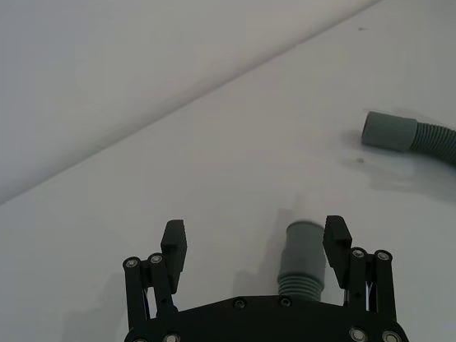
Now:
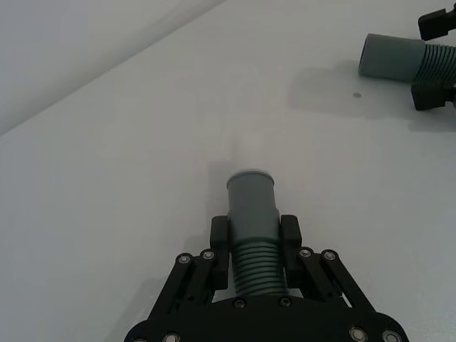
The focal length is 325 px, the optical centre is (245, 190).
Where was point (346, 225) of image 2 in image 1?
hidden
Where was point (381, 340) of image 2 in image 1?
on the gripper
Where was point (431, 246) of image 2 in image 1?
[425, 298]
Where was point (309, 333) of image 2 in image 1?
on the gripper
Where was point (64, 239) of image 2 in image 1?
[111, 272]
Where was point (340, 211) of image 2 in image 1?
hidden
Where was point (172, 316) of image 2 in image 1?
on the gripper
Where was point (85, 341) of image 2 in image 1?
out of view
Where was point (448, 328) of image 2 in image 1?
out of view
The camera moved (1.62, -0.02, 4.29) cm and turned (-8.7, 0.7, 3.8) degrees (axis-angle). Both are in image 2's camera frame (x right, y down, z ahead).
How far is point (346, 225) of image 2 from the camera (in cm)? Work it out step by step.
Same point in image 1: hidden, so can't triangulate
Depth by eye ≈ 19.3 cm
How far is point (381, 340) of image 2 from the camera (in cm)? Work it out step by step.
Same point in image 1: it moves with the camera, so can't triangulate
Depth by eye ≈ 10.0 cm
